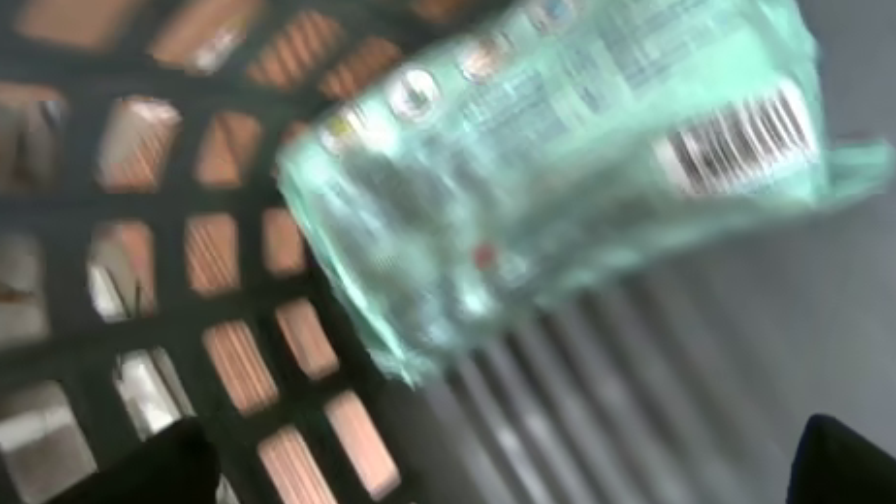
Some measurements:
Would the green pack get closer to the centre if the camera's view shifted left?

no

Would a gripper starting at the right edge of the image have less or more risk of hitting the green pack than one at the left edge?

more

